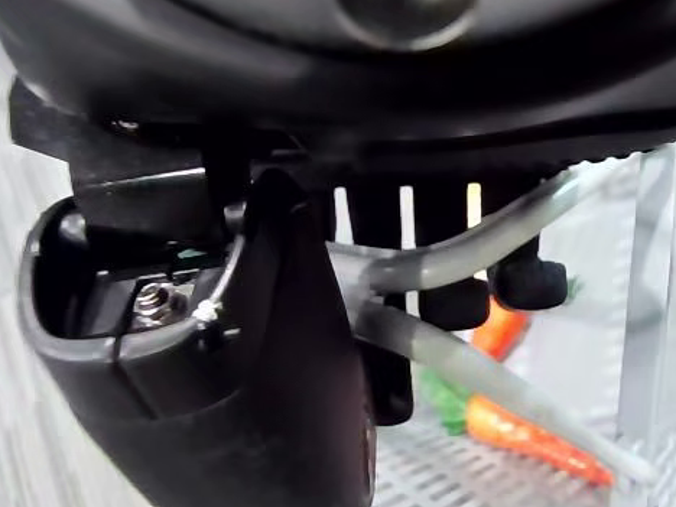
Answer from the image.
**Camera distance of the surface at (x=393, y=162), in centimetres?**
~7.1 centimetres

**Is the surface at (x=373, y=282) less than 4 centimetres from the camera?**
No

**From the camera's point of view, is the surface at (x=486, y=364) or the surface at (x=340, y=140) farther away?**
The surface at (x=486, y=364)

